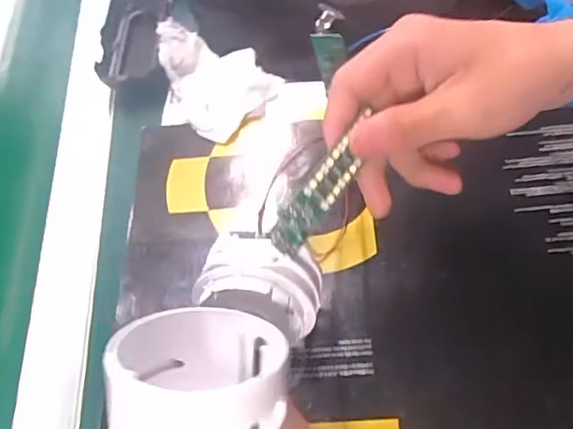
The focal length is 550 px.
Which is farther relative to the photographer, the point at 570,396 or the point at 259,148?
the point at 259,148

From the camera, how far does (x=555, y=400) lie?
1.031ft

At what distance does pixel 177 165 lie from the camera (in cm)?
40.9

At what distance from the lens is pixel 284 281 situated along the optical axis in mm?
295

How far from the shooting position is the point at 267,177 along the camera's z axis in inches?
15.70

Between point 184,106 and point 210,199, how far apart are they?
86mm

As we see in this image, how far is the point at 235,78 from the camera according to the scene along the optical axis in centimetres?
42.9

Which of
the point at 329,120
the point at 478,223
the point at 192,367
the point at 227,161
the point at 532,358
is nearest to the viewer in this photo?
the point at 329,120

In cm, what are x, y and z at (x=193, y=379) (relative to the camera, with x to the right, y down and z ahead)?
(-4.8, 8.6, 29.2)

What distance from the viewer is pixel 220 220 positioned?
38.9cm

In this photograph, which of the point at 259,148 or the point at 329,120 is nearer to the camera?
the point at 329,120

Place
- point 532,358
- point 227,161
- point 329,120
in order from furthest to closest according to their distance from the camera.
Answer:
point 227,161 → point 532,358 → point 329,120

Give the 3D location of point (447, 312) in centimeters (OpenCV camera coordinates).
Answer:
(10.1, 6.1, 34.5)

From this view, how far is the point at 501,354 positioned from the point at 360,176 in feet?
0.504

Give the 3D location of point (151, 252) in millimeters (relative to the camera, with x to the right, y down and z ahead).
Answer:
(-92, 26, 380)

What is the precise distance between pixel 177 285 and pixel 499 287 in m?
0.208

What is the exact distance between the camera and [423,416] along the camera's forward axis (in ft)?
1.037

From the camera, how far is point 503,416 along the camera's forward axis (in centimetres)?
31.2

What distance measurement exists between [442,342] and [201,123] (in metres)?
0.233

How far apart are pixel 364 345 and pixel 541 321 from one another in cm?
10.9

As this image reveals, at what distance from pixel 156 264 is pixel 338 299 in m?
0.125

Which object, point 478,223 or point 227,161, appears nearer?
point 478,223

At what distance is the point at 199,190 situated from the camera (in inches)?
15.72
